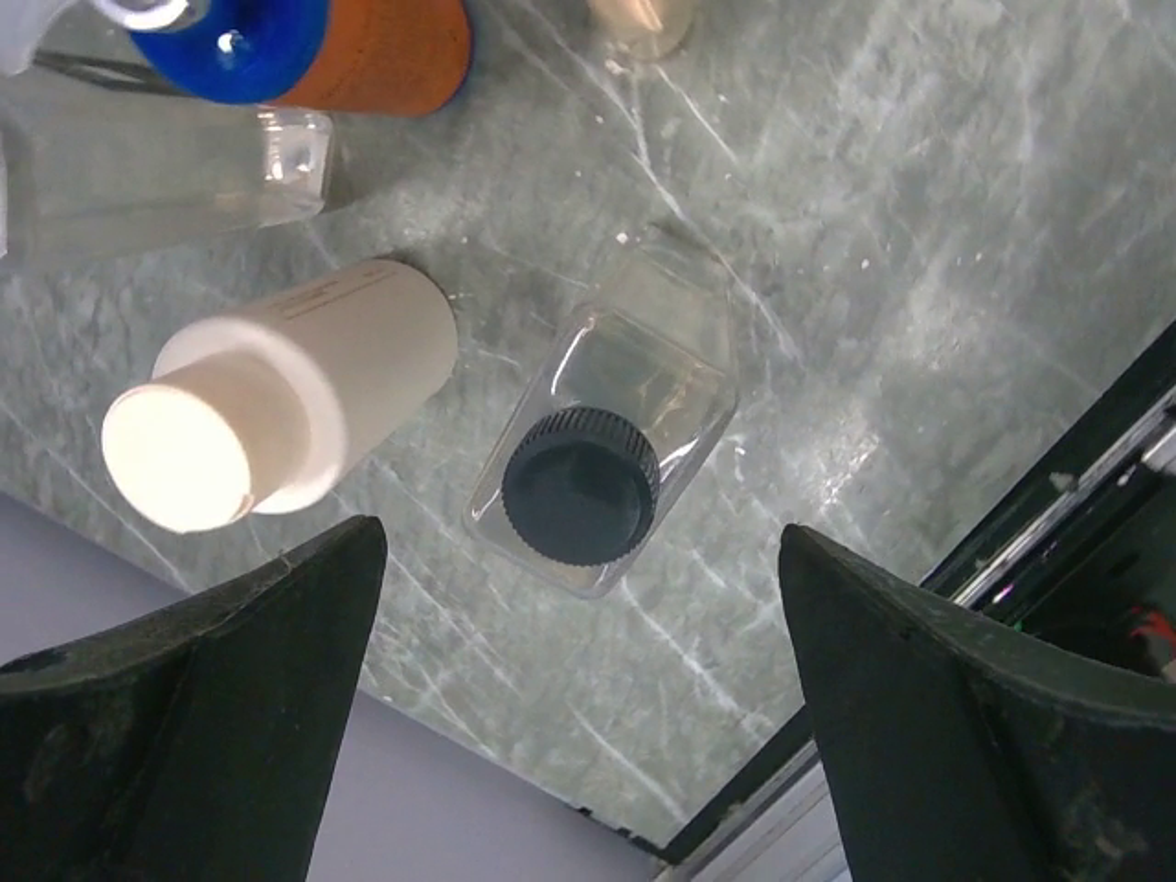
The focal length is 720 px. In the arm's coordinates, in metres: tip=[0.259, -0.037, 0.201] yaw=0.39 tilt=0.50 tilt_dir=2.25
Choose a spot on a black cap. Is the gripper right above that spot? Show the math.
Black cap: pixel (598, 460)
Where the gripper would land: (600, 512)
Offset right in the picture ≈ 0.000 m
Offset up in the picture ≈ 0.012 m
Picture right, in the arm's axes = (cos(yaw), sin(yaw)) = (cos(0.39), sin(0.39)) = (0.925, 0.380)
Picture up, in the arm's axes = (-sin(yaw), cos(yaw)) = (-0.380, 0.925)
Move = offset right * picture right + offset up * picture up = 0.000 * (0.925, 0.380) + 0.012 * (-0.380, 0.925) = (-0.005, 0.011) m
Goal = tip + move = (0.259, -0.037) + (-0.005, 0.011) = (0.254, -0.026) m
Distance to move = sqrt((-0.005)^2 + 0.011^2) = 0.012 m
Lined up (within 0.02 m)? 0.012 < 0.02, so yes
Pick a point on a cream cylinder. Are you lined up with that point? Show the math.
Cream cylinder: pixel (276, 405)
Where the gripper would land: (600, 512)
Offset right in the picture ≈ -0.106 m
Offset up in the picture ≈ 0.003 m
Picture right, in the arm's axes = (cos(yaw), sin(yaw)) = (cos(0.39), sin(0.39)) = (0.925, 0.380)
Picture up, in the arm's axes = (-sin(yaw), cos(yaw)) = (-0.380, 0.925)
Move = offset right * picture right + offset up * picture up = -0.106 * (0.925, 0.380) + 0.003 * (-0.380, 0.925) = (-0.099, -0.038) m
Goal = tip + move = (0.259, -0.037) + (-0.099, -0.038) = (0.160, -0.075) m
Distance to move = sqrt((-0.099)^2 + (-0.038)^2) = 0.106 m
Lined up (within 0.02 m)? 0.106 >= 0.02, so no
